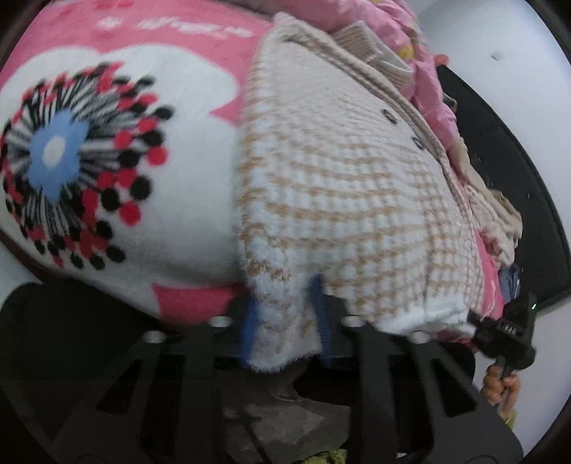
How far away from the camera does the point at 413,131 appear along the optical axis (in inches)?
12.05

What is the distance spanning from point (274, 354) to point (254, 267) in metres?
0.052

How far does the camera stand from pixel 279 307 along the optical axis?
98 mm

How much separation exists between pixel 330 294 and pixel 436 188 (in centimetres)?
17.1

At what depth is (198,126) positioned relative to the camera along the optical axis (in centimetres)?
9.7

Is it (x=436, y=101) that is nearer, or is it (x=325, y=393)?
(x=325, y=393)

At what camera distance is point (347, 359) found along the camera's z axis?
0.064m

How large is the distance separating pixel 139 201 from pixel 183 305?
0.063 metres

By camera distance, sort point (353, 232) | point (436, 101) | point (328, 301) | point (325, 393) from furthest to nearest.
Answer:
point (436, 101), point (325, 393), point (353, 232), point (328, 301)

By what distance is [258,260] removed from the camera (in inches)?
3.65

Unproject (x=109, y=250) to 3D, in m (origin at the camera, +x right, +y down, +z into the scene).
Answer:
(-0.088, 0.011, 0.082)

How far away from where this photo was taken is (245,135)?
0.345 ft

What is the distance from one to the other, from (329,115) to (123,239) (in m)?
0.163

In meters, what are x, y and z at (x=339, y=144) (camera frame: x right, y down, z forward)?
(0.036, -0.058, 0.142)

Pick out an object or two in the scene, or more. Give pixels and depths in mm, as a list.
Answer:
- pink fleece blanket [178, 75]: 101 mm
- tan-and-white houndstooth knit coat [339, 196]: 122 mm

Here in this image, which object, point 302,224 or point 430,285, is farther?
point 430,285

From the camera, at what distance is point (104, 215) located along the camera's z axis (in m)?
0.075

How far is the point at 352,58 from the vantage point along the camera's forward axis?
0.268 m
